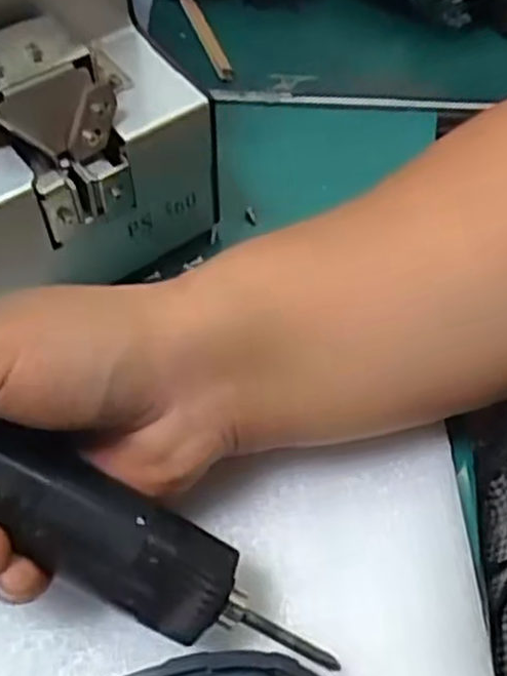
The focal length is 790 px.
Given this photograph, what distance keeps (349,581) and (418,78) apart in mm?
318

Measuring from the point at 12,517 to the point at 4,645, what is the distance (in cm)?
5.8

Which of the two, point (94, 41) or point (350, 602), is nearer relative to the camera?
point (350, 602)

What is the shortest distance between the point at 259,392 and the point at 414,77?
293mm

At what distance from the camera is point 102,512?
24.5 cm

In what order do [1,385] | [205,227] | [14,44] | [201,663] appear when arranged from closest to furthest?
[1,385] < [201,663] < [14,44] < [205,227]

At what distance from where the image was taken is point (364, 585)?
0.278m

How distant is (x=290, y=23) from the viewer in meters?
0.453

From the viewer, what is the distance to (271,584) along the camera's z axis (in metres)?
0.277

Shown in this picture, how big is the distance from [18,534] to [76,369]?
5.2 centimetres

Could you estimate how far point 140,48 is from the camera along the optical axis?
1.069 ft

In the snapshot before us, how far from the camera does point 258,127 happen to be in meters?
0.420

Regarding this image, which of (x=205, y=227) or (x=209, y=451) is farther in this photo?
(x=205, y=227)

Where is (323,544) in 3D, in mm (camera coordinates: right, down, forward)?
(26, 75, 286)

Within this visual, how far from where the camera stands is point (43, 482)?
0.244 metres

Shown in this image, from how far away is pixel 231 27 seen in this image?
1.469 feet

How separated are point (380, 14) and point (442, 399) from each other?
0.272m

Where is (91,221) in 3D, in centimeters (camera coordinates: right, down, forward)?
(-6.2, -4.5, 30.9)

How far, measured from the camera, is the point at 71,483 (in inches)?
9.70

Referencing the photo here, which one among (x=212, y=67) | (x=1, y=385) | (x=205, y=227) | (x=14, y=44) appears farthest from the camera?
(x=212, y=67)

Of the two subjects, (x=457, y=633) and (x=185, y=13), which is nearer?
(x=457, y=633)

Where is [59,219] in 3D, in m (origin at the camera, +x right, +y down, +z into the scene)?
(-0.071, -0.044, 0.298)

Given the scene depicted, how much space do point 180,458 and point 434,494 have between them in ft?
0.335
